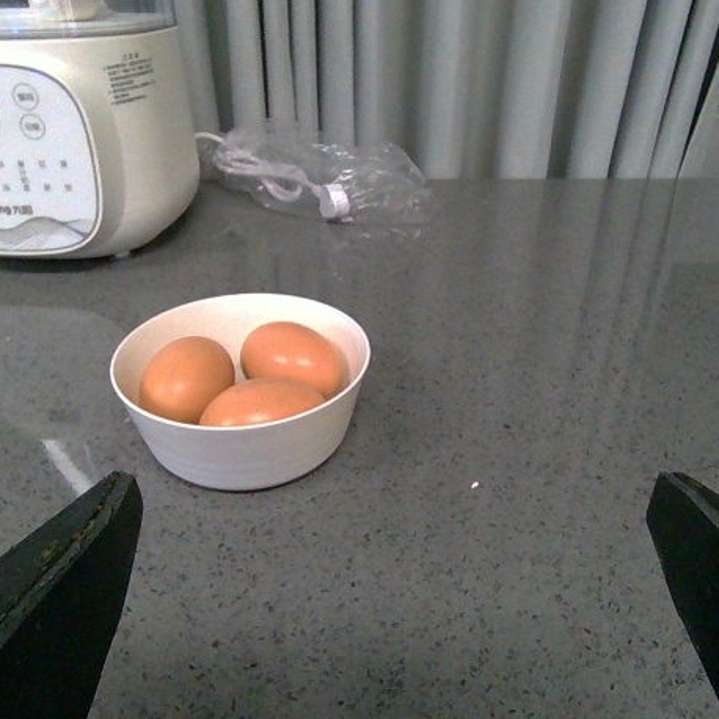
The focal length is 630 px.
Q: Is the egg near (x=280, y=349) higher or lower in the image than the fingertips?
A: Higher.
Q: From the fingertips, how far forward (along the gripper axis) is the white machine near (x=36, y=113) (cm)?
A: 35 cm.
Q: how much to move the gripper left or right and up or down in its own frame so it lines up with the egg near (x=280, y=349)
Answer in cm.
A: Left by 3 cm, down by 8 cm.
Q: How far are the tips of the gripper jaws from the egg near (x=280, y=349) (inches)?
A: 8 in.
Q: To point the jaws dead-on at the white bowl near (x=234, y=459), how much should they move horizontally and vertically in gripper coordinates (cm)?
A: Left by 5 cm, down by 9 cm.
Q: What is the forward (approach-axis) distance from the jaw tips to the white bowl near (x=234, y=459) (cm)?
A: 12 cm.
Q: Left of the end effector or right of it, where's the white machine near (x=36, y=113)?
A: Left.
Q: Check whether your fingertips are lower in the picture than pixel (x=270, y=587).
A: No.
